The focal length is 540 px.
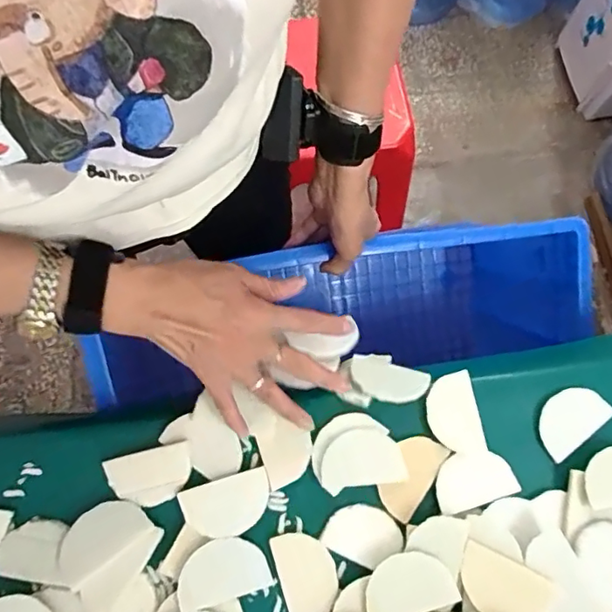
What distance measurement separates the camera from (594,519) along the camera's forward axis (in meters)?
0.429

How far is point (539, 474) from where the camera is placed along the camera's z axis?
45.1 centimetres

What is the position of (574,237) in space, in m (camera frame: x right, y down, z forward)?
(0.297, -0.075, 0.587)

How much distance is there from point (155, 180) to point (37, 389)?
39.53 inches

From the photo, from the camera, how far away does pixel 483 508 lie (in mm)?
437

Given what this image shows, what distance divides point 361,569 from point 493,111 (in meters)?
1.256

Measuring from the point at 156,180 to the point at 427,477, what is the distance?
0.310m

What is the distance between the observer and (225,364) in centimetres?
41.2

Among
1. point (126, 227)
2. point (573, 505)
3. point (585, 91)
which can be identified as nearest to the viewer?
point (126, 227)

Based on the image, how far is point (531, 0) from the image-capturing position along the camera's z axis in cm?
132.4

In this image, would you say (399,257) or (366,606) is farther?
(399,257)

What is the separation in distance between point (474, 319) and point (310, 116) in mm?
467

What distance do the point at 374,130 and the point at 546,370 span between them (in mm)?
254

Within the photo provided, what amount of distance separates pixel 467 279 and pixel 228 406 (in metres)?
0.509

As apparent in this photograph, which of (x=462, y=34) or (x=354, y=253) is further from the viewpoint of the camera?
(x=462, y=34)

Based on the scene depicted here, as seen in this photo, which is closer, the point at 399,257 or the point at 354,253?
the point at 354,253

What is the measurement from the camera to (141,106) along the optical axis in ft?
0.790

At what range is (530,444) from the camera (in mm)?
458

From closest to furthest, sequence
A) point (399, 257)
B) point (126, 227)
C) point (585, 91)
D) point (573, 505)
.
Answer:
point (126, 227) → point (573, 505) → point (399, 257) → point (585, 91)

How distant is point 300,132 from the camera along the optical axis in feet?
1.411

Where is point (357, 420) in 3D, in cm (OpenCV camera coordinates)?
(4.4, 9.6, 45.8)

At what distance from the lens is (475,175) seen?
1355mm

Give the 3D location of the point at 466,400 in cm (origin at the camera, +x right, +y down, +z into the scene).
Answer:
(13.8, 8.1, 46.3)
